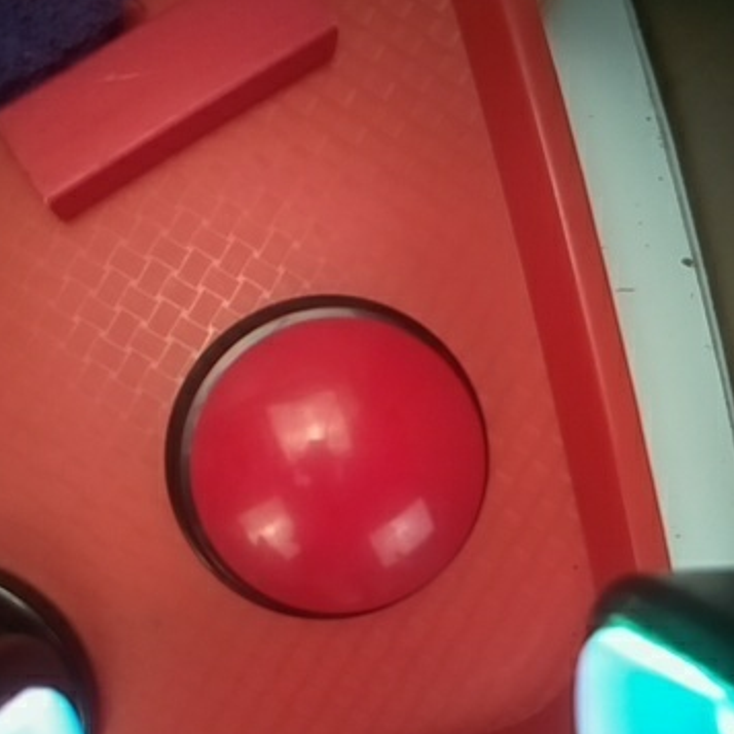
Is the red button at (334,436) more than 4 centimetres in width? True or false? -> True
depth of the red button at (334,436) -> 15.4 centimetres or so.
